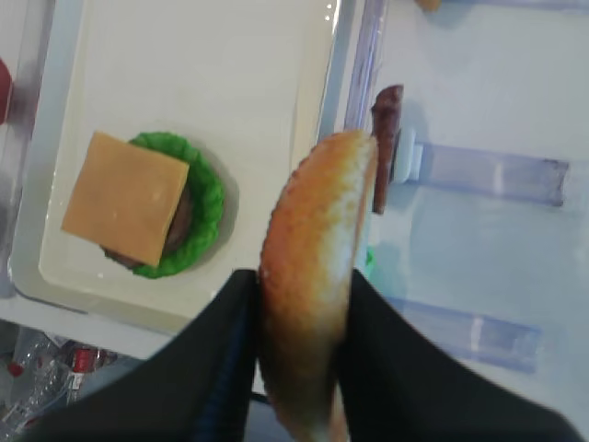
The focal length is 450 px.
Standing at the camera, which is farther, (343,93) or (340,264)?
(343,93)

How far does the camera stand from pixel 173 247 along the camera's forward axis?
35.1 cm

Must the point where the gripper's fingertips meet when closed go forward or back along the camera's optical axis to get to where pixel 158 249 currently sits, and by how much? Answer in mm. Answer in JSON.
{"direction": "forward", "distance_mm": 216}

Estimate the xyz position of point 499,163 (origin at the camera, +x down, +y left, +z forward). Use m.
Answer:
(-0.033, -0.152, 0.340)

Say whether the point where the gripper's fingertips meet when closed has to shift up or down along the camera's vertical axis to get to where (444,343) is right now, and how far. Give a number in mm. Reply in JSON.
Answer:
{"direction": "down", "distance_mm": 80}

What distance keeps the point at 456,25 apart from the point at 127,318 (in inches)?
14.01

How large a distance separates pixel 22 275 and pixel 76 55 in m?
0.205

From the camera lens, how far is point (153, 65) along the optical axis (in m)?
0.400

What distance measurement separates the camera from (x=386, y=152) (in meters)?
0.265

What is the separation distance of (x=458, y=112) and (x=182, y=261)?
0.247 metres

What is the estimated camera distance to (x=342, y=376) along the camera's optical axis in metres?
0.106

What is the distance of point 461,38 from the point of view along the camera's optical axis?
348 mm

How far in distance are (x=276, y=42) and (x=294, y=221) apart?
30.9 cm

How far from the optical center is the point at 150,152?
0.344 meters

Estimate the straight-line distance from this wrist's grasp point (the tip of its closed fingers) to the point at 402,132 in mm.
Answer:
219

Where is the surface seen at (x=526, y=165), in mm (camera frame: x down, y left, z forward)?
(-31, -171, 336)

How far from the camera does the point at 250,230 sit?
0.378 m

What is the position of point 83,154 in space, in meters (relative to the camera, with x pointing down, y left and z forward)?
(-0.048, 0.195, 0.411)

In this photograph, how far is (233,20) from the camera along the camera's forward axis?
0.386m

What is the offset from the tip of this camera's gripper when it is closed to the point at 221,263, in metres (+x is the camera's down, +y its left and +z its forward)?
(0.024, 0.064, 0.261)

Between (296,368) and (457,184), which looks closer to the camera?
(296,368)

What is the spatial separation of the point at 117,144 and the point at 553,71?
333mm

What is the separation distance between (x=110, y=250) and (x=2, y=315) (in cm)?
17.1

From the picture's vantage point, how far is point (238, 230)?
1.248 feet

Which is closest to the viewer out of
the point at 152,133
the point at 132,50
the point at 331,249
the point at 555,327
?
the point at 331,249

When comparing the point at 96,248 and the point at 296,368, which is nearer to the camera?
the point at 296,368

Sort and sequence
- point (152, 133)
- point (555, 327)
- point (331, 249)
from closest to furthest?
point (331, 249)
point (555, 327)
point (152, 133)
